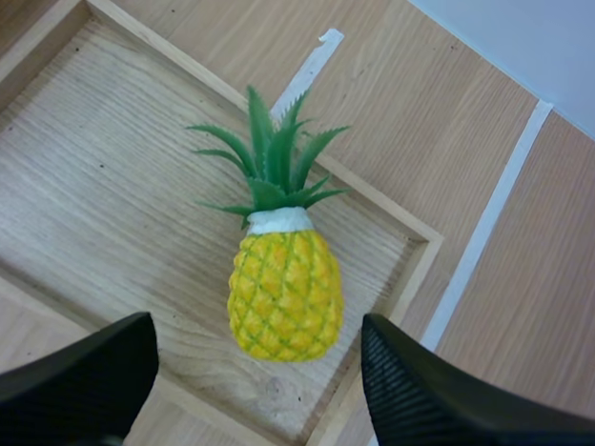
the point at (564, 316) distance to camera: 264 mm.
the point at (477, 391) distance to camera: 67 mm.
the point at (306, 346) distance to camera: 165 mm.
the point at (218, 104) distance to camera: 226 mm.
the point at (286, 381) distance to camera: 213 mm.
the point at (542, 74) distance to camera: 269 mm.
